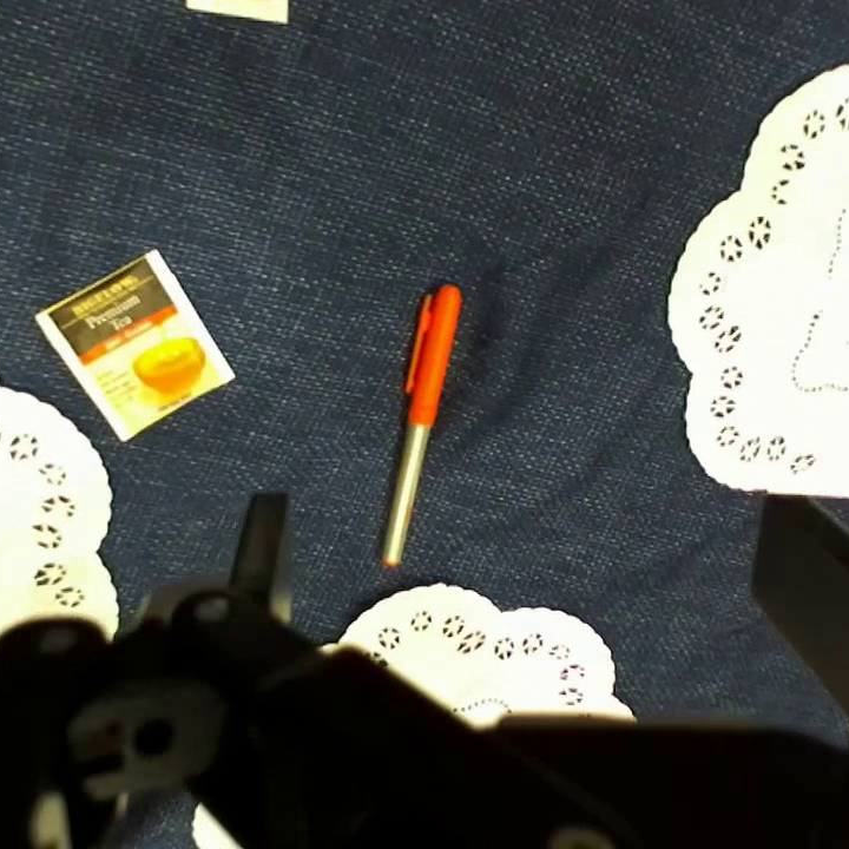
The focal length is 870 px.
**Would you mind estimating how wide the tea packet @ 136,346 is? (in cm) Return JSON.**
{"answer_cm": 5.7}

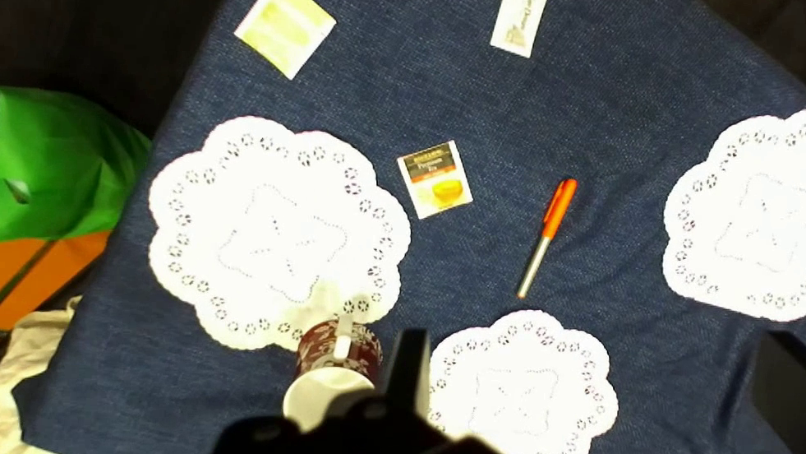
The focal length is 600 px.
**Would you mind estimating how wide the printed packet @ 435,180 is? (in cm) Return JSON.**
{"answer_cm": 5.7}

